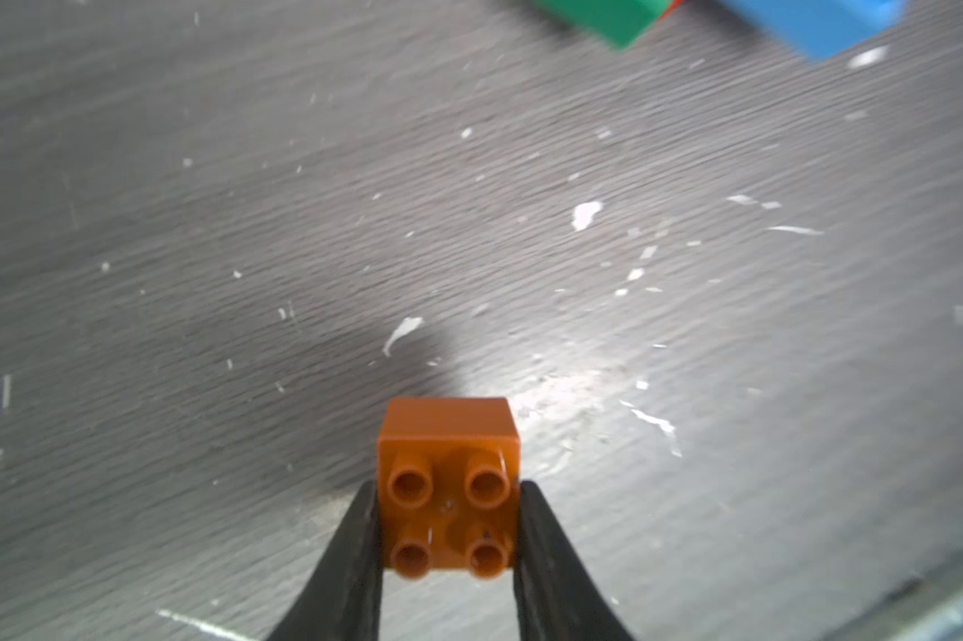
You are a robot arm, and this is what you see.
In the image from the wrist camera, what shift lines the gripper up on the small orange lego brick at (449, 444)?
=> right 0.002 metres, up 0.026 metres
